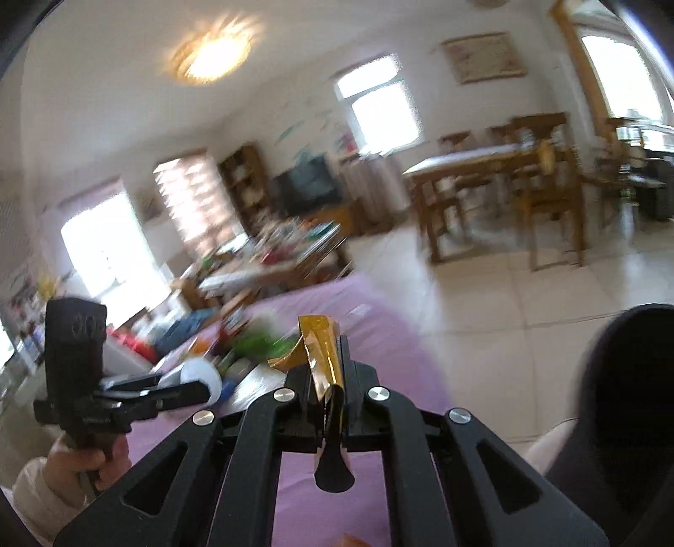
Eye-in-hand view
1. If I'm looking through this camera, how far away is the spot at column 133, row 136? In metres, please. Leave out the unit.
2.518
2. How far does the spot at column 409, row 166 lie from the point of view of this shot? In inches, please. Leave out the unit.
122.1
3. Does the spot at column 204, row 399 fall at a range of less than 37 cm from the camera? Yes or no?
Yes.
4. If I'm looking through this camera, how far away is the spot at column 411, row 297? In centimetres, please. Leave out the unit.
173.0
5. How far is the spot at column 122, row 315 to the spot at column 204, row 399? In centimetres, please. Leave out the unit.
370.6
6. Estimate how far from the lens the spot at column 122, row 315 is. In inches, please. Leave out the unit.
104.9
